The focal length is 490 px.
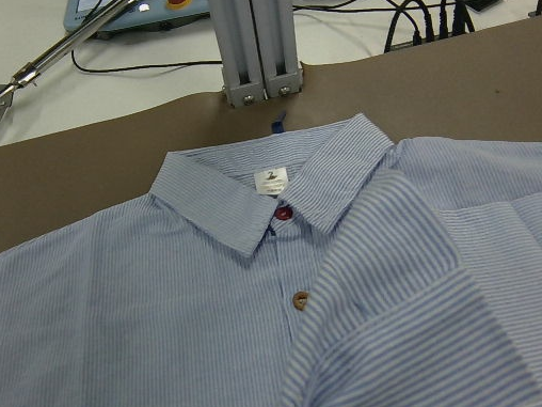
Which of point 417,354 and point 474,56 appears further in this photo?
point 474,56

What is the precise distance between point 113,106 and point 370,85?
34.2 cm

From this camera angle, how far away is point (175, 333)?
325 millimetres

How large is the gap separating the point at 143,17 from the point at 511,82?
48.2 centimetres

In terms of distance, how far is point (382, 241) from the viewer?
0.194m

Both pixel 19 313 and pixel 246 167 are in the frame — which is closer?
pixel 19 313

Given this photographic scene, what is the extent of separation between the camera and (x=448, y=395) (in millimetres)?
173

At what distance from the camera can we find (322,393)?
0.559 feet

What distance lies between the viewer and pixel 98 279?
1.165ft

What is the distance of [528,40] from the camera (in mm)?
449

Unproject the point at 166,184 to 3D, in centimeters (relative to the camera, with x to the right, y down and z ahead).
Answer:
(-8.3, -1.5, 38.9)

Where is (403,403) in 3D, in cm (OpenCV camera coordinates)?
(4.5, 6.8, 17.2)

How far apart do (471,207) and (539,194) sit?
4.8 centimetres

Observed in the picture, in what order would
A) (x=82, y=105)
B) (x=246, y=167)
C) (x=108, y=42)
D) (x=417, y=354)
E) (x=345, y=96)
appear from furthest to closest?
1. (x=108, y=42)
2. (x=82, y=105)
3. (x=345, y=96)
4. (x=246, y=167)
5. (x=417, y=354)

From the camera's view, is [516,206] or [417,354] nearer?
[417,354]

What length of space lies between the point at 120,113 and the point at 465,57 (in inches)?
15.75

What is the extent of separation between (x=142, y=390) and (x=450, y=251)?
21.2 centimetres

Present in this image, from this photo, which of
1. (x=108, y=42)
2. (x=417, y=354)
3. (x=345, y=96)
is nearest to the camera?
(x=417, y=354)

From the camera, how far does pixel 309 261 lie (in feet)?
1.137

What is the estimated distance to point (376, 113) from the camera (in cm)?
42.1

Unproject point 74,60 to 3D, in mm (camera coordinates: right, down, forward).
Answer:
(-278, -202, 686)

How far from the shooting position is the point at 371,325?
180 millimetres

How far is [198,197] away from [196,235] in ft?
0.102
